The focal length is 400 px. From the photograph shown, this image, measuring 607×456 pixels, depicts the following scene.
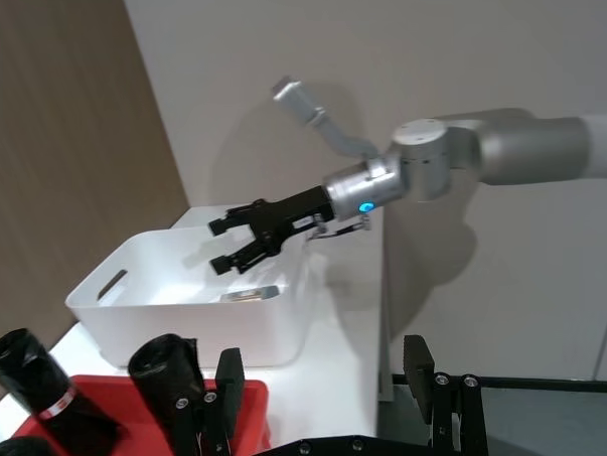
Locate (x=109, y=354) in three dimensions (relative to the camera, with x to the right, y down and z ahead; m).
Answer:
(-0.258, 0.168, 0.526)

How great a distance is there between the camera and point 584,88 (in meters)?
0.735

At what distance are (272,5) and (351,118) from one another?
0.263 m

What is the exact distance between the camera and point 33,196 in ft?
1.928

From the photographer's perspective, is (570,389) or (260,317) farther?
(570,389)

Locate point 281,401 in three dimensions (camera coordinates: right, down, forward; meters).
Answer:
(-0.026, 0.204, 0.468)

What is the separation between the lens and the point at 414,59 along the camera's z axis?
0.755m

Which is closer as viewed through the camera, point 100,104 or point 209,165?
point 100,104

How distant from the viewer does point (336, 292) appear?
632mm

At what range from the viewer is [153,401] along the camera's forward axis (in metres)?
0.317

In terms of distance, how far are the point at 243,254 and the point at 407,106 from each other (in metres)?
0.542

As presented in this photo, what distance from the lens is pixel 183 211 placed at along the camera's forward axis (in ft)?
3.213

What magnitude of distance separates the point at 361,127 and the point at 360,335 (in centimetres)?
46.5

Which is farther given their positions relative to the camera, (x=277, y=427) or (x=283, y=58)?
(x=283, y=58)

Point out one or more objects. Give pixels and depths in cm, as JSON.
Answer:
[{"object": "red bin", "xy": [257, 417], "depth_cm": 37.2}, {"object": "white table", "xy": [347, 336], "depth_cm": 54.6}, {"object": "white box", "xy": [175, 315], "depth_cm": 46.4}]

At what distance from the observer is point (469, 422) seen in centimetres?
14.4

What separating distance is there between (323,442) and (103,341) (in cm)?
46.7

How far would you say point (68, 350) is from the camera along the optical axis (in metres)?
0.593
